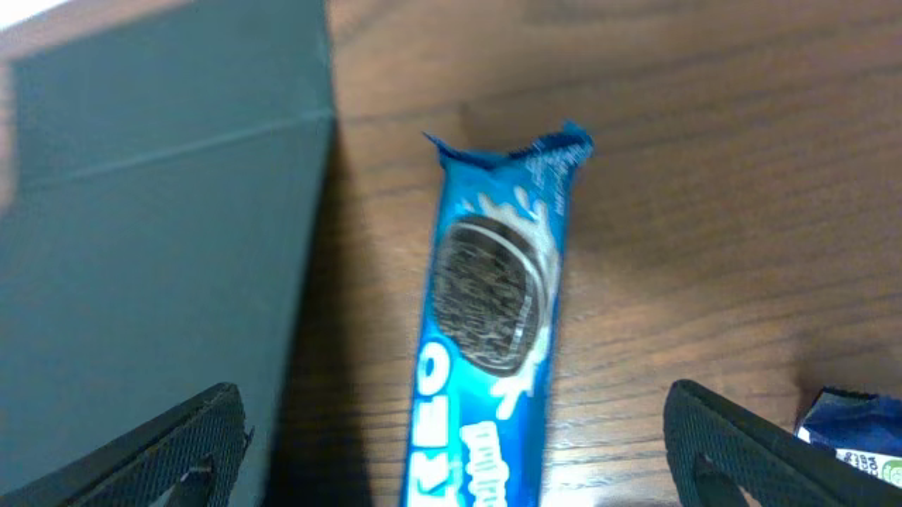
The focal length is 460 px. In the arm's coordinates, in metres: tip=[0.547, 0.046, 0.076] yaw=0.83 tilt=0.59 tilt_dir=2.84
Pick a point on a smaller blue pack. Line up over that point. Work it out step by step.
Smaller blue pack: at (850, 424)
Where the gripper would land: (486, 382)
Offset right in the image ≈ 0.100 m
Offset up in the image ≈ -0.010 m
Image right, in the arm's axes = (cos(yaw), sin(yaw)) = (cos(0.83), sin(0.83)) = (0.675, 0.738)
Image up, in the arm's axes = (-sin(yaw), cos(yaw)) = (-0.738, 0.675)
Move = offset right * image right + offset up * image up = 0.100 * (0.675, 0.738) + (-0.010) * (-0.738, 0.675) = (0.075, 0.067) m
Goal = tip + move = (0.547, 0.046) + (0.075, 0.067) = (0.622, 0.113) m
Length of the move = sqrt(0.075^2 + 0.067^2) = 0.101 m
Lined up to begin with (within 0.02 m)? 0.101 >= 0.02, so no
